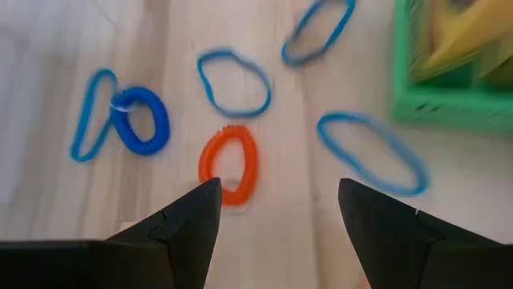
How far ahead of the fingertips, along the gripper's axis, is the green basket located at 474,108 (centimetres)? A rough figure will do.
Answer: Still 3cm.
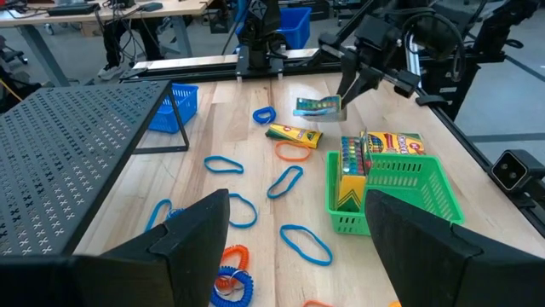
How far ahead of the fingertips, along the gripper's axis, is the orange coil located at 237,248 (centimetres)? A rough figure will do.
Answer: Still 19cm.
